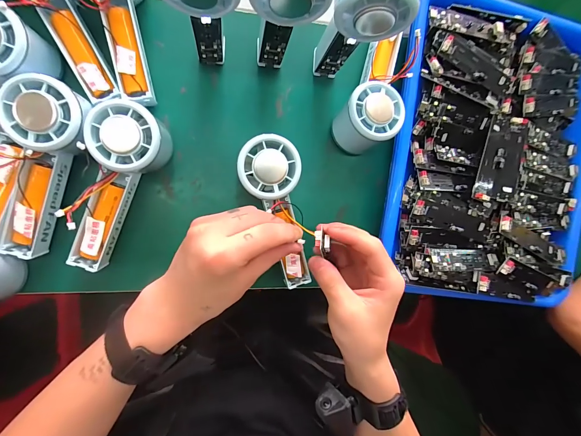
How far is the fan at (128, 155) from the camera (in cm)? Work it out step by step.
Endpoints: (117, 98), (96, 272)
Real span ~ 16.3 cm
Span in pixels = sqrt((117 - 96)**2 + (272 - 98)**2) = 175 px
Focal length ~ 290 px
Distance = focal length * real span / span in pixels = 290 * 16.3 / 175 = 27.0 cm
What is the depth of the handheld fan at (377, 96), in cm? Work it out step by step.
Endpoints: (331, 135), (417, 53)
Real span ~ 12.5 cm
Span in pixels = sqrt((417 - 331)**2 + (135 - 53)**2) = 119 px
Distance = focal length * real span / span in pixels = 290 * 12.5 / 119 = 30.5 cm
